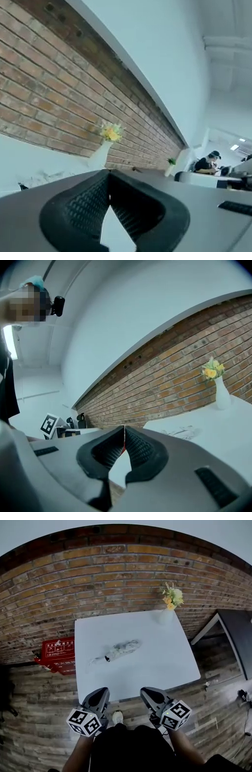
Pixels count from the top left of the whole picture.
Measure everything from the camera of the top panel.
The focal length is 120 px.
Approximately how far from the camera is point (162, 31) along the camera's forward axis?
740 mm

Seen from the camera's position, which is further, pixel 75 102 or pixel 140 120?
pixel 140 120

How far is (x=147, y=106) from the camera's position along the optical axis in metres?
1.136

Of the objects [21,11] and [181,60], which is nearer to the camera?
[21,11]

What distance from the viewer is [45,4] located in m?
0.313

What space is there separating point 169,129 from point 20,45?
5.883 ft

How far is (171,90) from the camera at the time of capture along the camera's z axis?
1.088 metres

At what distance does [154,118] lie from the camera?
131.1 cm

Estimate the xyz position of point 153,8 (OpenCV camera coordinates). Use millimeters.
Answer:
(218, -762, 603)

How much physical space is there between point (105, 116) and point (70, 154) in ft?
1.097

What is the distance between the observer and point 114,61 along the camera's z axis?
0.707 metres

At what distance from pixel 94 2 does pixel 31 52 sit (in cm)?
35.3

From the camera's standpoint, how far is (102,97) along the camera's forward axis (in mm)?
736

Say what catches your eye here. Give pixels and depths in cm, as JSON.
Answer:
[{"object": "umbrella", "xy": [8, 188], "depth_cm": 23.3}]

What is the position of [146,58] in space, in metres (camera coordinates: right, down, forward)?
(0.141, -0.423, 0.708)

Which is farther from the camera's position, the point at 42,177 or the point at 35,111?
the point at 35,111

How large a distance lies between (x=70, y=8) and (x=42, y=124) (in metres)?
0.602

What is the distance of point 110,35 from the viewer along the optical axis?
495 mm
